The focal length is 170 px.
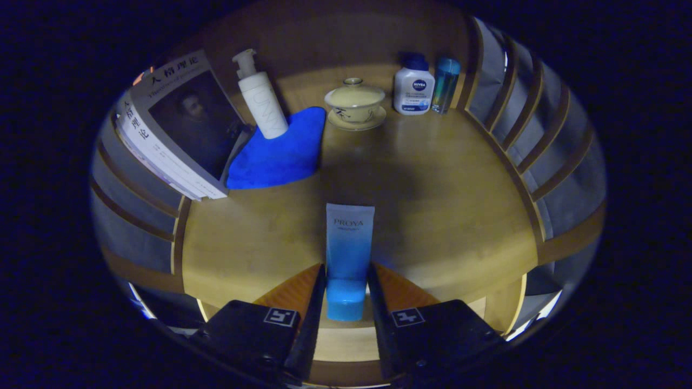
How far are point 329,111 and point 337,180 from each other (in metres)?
0.17

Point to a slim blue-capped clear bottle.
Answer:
(446, 84)

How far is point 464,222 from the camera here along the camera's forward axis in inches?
6.23

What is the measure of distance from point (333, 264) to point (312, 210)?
0.08 m

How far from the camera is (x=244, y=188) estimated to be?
20.7 centimetres

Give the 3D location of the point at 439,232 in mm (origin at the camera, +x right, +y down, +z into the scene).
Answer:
(90, 41, 157)

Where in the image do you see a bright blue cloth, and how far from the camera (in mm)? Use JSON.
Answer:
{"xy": [281, 148], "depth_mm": 218}

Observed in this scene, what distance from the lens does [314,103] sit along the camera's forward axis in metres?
0.25

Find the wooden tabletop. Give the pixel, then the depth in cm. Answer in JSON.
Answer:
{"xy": [432, 216], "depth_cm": 16.7}

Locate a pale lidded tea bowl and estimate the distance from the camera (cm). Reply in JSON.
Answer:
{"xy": [354, 102], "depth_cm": 18.7}

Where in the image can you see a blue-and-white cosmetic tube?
(348, 246)

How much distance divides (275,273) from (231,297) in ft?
0.28

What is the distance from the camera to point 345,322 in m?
0.12

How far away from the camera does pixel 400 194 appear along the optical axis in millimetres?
184

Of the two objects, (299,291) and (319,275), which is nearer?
(299,291)

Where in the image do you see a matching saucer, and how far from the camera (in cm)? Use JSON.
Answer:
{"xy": [357, 123], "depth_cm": 22.1}

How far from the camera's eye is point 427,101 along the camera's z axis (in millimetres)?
217

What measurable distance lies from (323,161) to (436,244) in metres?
0.17

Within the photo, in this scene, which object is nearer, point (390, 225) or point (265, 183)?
point (390, 225)

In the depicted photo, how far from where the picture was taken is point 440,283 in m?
0.13

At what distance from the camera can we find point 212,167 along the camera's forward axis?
0.592 ft

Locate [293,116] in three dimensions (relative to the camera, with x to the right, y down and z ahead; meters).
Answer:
(-0.099, -0.158, 0.257)
